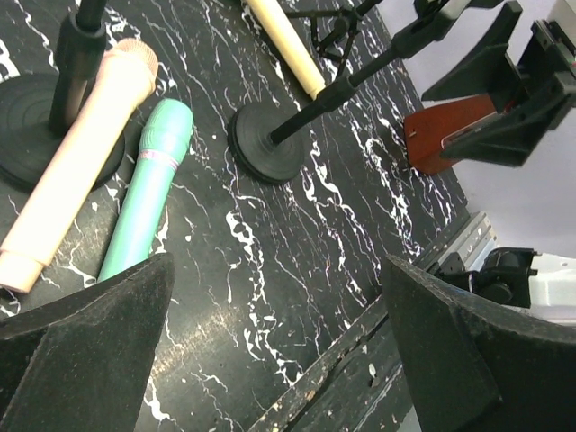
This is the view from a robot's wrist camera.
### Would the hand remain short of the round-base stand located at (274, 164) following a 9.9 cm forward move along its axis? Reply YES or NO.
YES

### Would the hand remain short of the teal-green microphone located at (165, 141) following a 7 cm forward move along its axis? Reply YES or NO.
YES

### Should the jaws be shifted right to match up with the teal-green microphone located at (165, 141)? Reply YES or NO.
NO

